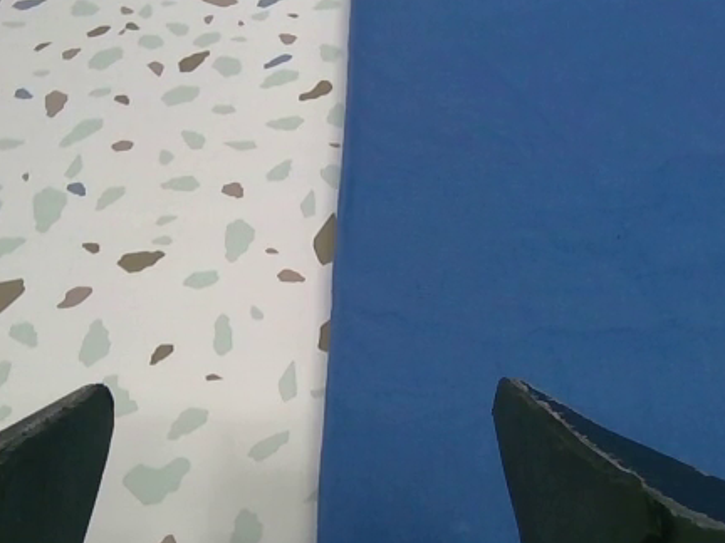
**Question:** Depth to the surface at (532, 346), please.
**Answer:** 23.3 cm

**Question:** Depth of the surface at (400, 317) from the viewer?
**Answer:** 24.3 cm

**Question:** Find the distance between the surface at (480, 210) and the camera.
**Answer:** 27.2 cm

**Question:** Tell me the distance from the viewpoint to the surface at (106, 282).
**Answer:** 26.2 cm

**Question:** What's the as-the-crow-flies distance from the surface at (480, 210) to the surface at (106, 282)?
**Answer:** 15.6 cm

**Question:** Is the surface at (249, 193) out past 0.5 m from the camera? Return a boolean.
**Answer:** False

